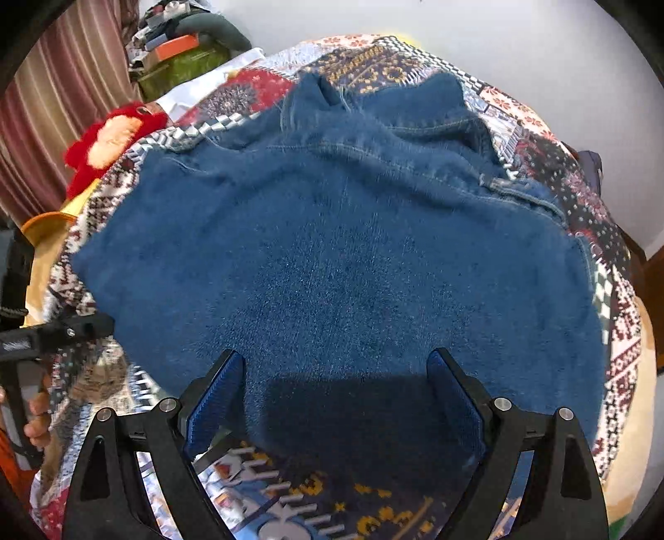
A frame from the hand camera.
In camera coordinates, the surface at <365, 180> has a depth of 14.3 cm.
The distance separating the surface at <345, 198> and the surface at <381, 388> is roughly 10.2 cm.
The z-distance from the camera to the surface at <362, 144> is 14.1 cm.
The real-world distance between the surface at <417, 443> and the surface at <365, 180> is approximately 14.3 cm.
